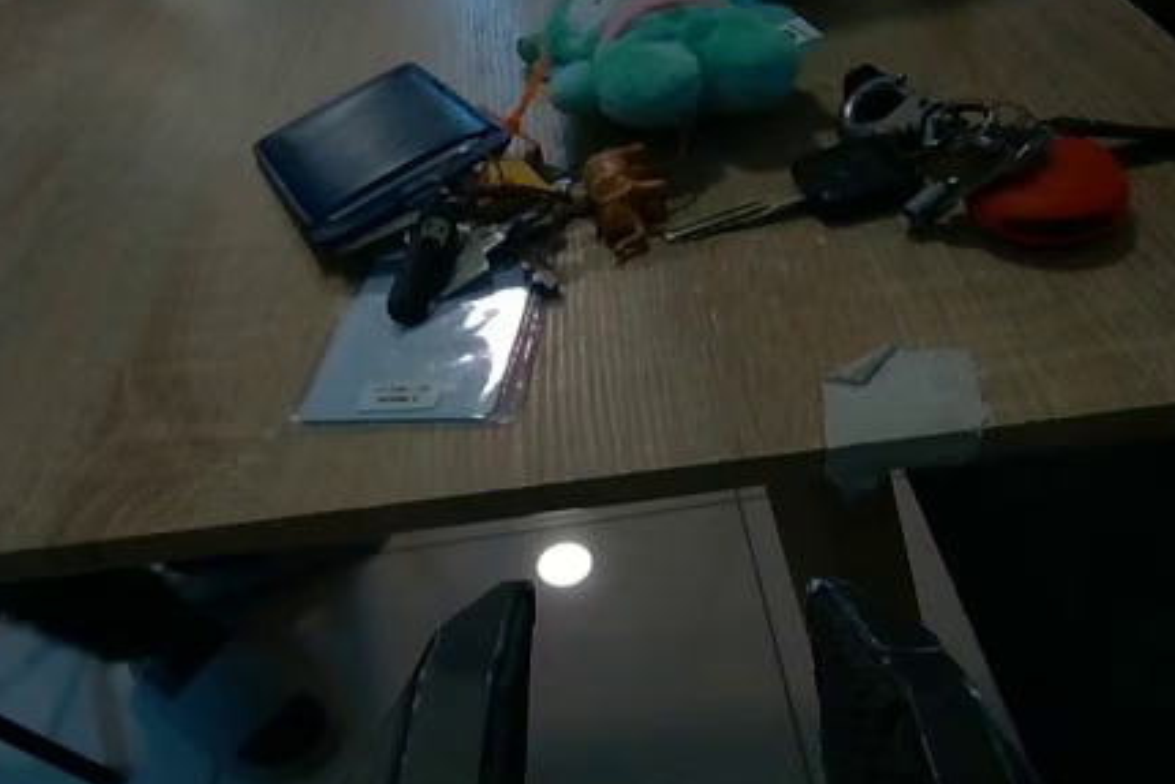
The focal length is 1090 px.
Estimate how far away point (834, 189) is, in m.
0.315
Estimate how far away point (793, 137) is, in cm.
35.5
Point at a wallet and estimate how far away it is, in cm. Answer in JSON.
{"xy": [359, 162], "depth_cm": 35.3}
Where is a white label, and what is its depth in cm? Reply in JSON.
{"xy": [383, 394], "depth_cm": 28.7}
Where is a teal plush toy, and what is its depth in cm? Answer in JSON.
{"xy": [657, 45], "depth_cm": 34.2}
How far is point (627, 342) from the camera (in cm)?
29.0
